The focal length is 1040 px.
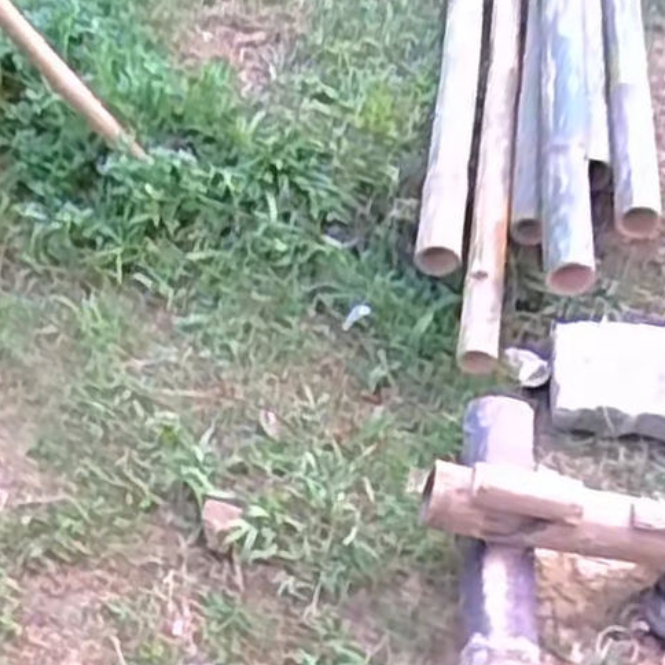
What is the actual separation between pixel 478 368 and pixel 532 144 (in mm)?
426

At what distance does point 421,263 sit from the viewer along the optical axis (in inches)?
67.34

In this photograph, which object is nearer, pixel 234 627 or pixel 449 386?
pixel 234 627

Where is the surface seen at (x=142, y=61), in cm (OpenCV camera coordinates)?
(-35.3, -50.2, 198.5)

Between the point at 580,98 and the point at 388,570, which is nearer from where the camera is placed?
the point at 388,570

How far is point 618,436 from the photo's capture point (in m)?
1.59

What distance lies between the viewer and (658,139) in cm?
182.8

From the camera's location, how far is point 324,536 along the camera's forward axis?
1.48 meters

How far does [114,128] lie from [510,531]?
40.27 inches

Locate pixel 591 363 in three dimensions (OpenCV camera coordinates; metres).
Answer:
(0.396, 0.048, 1.585)

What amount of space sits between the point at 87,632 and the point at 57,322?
56.9 centimetres

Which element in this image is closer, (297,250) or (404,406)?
(404,406)

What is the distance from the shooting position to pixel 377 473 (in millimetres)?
1554

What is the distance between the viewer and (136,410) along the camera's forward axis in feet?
5.31

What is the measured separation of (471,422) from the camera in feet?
4.92

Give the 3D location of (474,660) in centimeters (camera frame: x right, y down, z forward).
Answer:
(18.0, 41.6, 129.6)

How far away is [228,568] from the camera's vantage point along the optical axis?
1.45m

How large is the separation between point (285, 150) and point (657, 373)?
766 mm

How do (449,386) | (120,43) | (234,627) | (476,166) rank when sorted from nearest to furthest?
(234,627) < (449,386) < (476,166) < (120,43)

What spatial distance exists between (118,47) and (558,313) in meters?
1.00

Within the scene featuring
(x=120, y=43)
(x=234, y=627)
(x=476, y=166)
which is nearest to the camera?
(x=234, y=627)

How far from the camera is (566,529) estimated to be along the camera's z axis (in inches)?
52.72

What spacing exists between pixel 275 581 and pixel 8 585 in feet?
1.21
